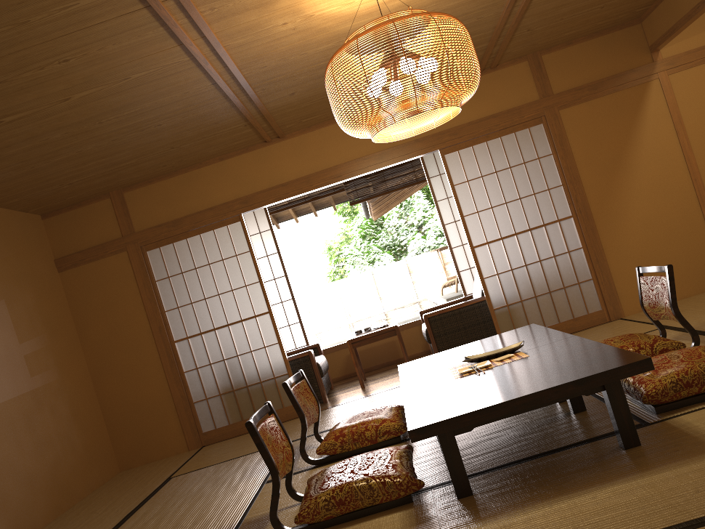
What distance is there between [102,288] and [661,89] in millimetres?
5379

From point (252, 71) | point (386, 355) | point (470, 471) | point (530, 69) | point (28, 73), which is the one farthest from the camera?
point (386, 355)

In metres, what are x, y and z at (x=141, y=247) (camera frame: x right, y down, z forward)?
(-1.95, -0.16, 5.98)

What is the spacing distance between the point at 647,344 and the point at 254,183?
11.9ft

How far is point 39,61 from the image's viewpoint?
3.21m

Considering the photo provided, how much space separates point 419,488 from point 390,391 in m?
2.98

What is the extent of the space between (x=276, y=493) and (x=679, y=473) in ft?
5.26

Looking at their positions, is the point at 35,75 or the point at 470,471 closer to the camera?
the point at 470,471

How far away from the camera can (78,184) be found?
545 centimetres

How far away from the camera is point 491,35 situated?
4.99m

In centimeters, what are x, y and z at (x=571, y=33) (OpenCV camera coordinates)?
(188, -198, 558)

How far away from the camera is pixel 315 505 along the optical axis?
2.76m

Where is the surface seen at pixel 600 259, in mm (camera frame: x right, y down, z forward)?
(2210, -48, 5745)

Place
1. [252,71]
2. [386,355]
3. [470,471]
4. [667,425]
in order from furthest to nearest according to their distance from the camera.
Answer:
[386,355] > [252,71] > [470,471] > [667,425]

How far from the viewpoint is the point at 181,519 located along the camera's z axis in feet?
12.0

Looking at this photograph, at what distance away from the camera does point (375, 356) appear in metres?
7.50

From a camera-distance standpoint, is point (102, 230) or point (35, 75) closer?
point (35, 75)

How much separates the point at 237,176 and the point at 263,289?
107 centimetres

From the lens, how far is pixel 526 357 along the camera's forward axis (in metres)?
3.31

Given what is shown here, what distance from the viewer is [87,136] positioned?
442 centimetres

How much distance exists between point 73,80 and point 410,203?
616 inches

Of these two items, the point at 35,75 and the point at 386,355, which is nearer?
the point at 35,75

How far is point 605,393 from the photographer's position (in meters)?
2.64
